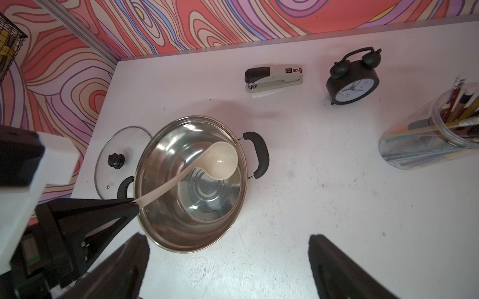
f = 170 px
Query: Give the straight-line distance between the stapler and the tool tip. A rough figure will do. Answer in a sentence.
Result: The distance separating the stapler from the fingertips is 42 centimeters.
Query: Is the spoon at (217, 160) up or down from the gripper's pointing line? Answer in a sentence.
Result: In the gripper frame, the vertical direction toward the spoon at (217, 160) is down.
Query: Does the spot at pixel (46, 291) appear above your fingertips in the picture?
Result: No.
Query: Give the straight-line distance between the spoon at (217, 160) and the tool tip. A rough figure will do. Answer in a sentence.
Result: The distance separating the spoon at (217, 160) from the fingertips is 26 centimeters.
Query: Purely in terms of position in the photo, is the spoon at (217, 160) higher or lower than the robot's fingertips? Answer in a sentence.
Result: The spoon at (217, 160) is higher in the photo.
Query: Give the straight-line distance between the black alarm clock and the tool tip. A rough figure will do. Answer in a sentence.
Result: The distance separating the black alarm clock from the fingertips is 39 centimeters.
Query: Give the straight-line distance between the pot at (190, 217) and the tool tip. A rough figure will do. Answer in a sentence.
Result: The distance separating the pot from the fingertips is 37 centimeters.
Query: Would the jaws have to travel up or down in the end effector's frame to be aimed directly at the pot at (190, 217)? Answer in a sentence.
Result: For pointing at the pot at (190, 217), the required vertical shift in the gripper frame is down.
